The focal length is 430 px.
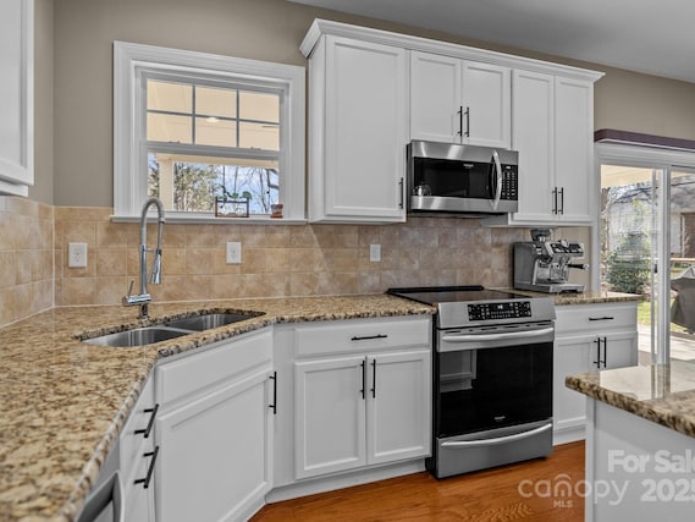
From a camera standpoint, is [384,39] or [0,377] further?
[384,39]

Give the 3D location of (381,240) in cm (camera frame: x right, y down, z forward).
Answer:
(23, -14, 289)

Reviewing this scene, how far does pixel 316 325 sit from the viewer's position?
208 centimetres

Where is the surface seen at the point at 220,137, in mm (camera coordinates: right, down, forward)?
(-773, -750, 2611)

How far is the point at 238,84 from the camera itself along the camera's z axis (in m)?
2.62

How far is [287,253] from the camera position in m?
2.68

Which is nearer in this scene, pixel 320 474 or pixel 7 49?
pixel 7 49

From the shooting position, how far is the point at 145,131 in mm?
2449

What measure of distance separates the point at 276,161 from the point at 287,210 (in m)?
0.33

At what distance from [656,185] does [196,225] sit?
12.5ft

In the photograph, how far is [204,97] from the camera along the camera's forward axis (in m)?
2.59

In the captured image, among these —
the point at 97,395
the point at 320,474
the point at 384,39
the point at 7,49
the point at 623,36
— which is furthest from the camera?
the point at 623,36

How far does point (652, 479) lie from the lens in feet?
2.87

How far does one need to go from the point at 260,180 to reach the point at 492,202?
146cm

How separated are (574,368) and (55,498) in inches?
110

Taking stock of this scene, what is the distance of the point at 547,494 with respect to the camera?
216 cm

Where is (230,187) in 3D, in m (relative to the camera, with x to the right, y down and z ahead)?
(-0.72, -0.45, 2.63)

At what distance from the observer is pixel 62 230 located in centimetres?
226

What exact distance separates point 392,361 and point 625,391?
1.35 meters

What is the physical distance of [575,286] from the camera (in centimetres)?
289

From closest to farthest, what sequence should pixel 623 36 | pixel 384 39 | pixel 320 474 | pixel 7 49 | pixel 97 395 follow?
pixel 97 395 → pixel 7 49 → pixel 320 474 → pixel 384 39 → pixel 623 36

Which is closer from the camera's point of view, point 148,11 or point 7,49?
point 7,49

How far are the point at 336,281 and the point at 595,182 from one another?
2.29 meters
